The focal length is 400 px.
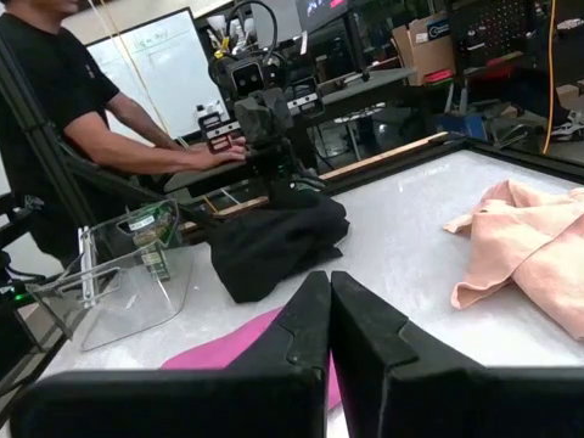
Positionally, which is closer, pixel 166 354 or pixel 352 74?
pixel 166 354

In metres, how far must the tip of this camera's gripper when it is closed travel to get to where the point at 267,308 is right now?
0.373

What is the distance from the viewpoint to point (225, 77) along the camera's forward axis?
2.038 feet

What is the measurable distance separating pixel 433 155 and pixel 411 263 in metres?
0.391

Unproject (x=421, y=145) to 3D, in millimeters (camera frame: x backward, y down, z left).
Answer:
(-829, -154, -271)

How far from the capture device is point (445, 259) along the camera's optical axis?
43.8 centimetres

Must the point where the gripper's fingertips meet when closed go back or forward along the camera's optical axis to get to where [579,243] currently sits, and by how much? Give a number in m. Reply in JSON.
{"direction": "forward", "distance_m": 0.221}

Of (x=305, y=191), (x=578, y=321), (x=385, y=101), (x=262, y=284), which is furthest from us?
(x=385, y=101)

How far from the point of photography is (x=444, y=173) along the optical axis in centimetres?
68.4

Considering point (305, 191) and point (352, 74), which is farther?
point (352, 74)

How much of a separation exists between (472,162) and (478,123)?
2.237 metres

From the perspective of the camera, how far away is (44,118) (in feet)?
2.112

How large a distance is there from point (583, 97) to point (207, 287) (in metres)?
3.358

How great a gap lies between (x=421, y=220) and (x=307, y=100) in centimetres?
24.6

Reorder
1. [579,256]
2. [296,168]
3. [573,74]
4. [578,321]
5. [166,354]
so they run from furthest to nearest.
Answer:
[573,74]
[296,168]
[166,354]
[579,256]
[578,321]

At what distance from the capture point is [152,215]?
2.181ft

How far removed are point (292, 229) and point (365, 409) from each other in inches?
16.52

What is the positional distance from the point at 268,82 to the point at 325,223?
23.9 centimetres

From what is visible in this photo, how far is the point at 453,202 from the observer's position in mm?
568

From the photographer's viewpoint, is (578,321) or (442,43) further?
(442,43)

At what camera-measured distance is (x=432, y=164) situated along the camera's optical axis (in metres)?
0.747

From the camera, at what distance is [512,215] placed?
0.365 metres

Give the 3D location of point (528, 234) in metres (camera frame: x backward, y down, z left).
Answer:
(-0.347, 0.013, -0.209)

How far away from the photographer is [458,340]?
325 millimetres

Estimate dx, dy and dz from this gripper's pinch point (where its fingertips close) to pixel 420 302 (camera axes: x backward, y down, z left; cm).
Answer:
(-27.7, 6.2, -11.5)

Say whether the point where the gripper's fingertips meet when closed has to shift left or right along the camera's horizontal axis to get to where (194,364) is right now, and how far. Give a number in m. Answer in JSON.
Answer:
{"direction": "left", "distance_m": 0.096}

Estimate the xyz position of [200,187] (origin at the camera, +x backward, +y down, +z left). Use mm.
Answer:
(-1176, -92, 271)
